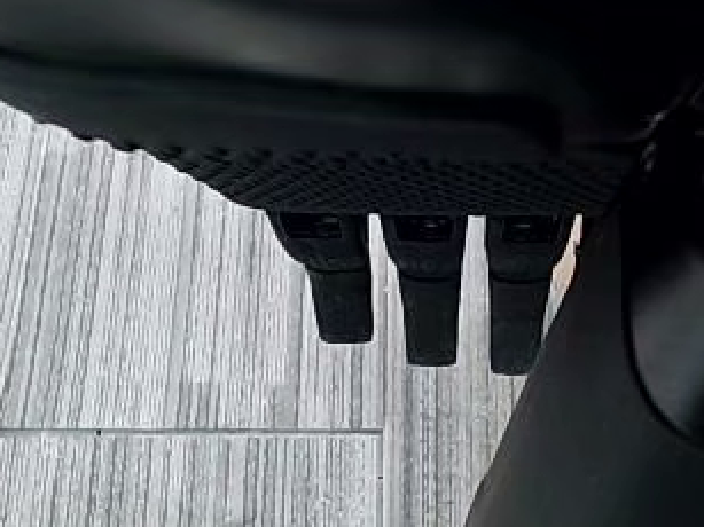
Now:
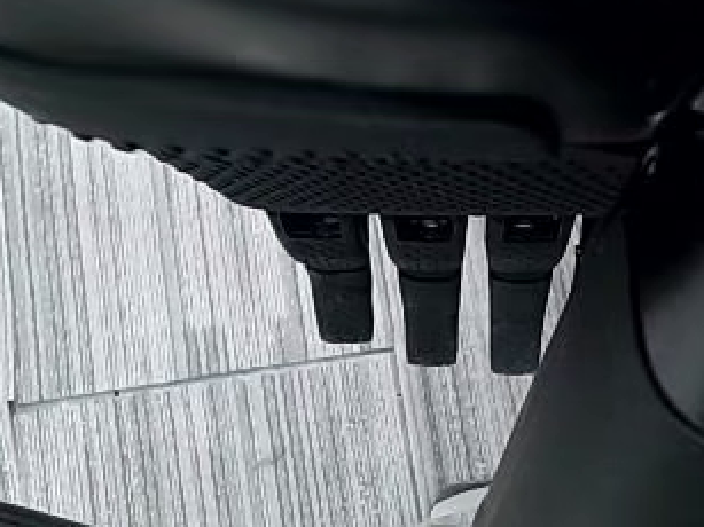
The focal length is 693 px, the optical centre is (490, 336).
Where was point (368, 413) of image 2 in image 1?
[345, 491]
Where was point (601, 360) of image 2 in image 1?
on the gripper
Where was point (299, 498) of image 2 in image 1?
out of view
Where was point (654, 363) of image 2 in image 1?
on the gripper
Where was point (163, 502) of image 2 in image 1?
out of view
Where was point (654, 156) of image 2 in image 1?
on the gripper
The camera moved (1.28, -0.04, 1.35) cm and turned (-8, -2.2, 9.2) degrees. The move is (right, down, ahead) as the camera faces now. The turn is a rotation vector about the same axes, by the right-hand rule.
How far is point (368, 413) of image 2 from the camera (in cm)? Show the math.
Same point in image 1: (345, 491)
Lens distortion: small
With the camera's turn undone = (345, 491) rotated by (8, 2.2, -9.2) degrees = (394, 410)
Shift in x = 394 - 368 = 26 px
Pixels from centre = 394 - 490 = -96 px
Depth = (focal length * move right - pixels from centre * move ahead) / shift = (693 * 1.28 - (-96) * 1.35) / 26 = (887.04 - (-129.6)) / 26 = 1016.64 / 26 = 39.1 cm
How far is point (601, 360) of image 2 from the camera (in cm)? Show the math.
Same point in image 1: it moves with the camera, so can't triangulate
Estimated depth: about 6.6 cm
